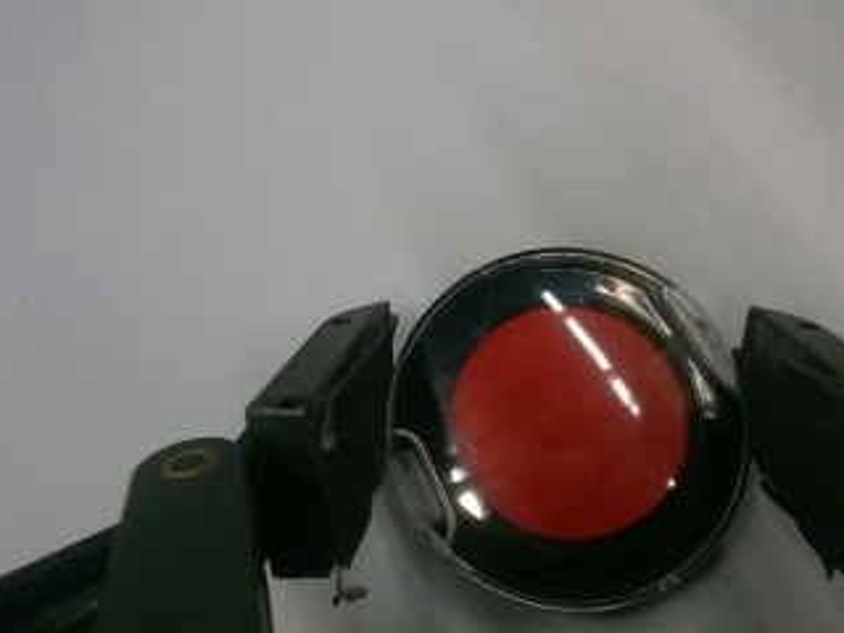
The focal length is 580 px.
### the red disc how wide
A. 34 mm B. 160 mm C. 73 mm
A.

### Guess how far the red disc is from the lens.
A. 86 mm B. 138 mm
A.

